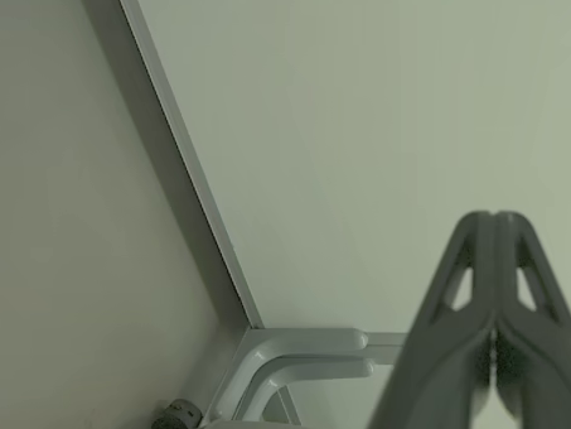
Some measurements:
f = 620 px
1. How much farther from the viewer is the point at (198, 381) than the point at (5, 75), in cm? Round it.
29cm
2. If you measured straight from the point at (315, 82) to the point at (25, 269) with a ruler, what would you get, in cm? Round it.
35cm
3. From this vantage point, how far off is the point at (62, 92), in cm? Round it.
75cm
